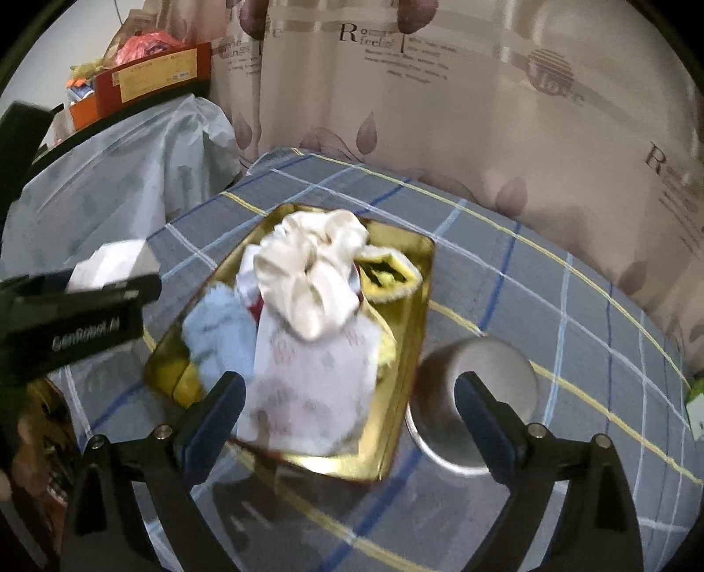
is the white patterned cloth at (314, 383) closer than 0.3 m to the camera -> Yes
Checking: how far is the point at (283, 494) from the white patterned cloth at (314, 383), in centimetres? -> 8.6 cm
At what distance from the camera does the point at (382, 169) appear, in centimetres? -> 47.6 cm
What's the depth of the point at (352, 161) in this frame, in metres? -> 0.490 m
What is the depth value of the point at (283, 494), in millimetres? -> 146 mm
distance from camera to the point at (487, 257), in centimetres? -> 33.0 cm
